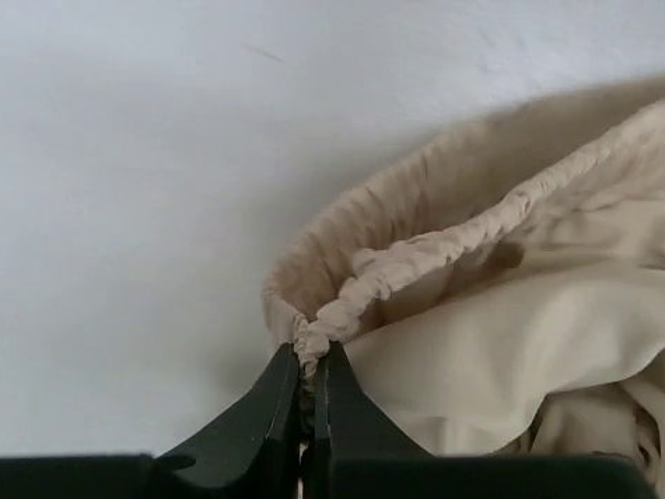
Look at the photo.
Looking at this photo, what's the depth of pixel (436, 380)?
(1) 287 millimetres
(2) 183 millimetres
Answer: (2) 183 millimetres
Can you tell how far pixel (14, 380) is from the camera?
(1) 82 millimetres
(2) 126 millimetres
(3) 195 millimetres
(4) 300 millimetres
Answer: (4) 300 millimetres
What is the depth value of pixel (524, 134)?
(1) 241 millimetres
(2) 164 millimetres
Answer: (1) 241 millimetres
Let me know whether pixel (2, 137) is farther from the camera than 700 millimetres.
(1) Yes
(2) No
Answer: (2) No
please estimate depth for pixel (81, 222)
(1) 985 millimetres
(2) 277 millimetres
(3) 522 millimetres
Answer: (2) 277 millimetres
What is the true 3D distance from pixel (480, 404) to pixel (524, 134)?
(1) 120 millimetres
(2) 646 millimetres
(3) 369 millimetres
(4) 211 millimetres
Answer: (1) 120 millimetres
how far away is pixel (277, 447) from pixel (81, 222)
(1) 513 millimetres
(2) 234 millimetres
Answer: (2) 234 millimetres
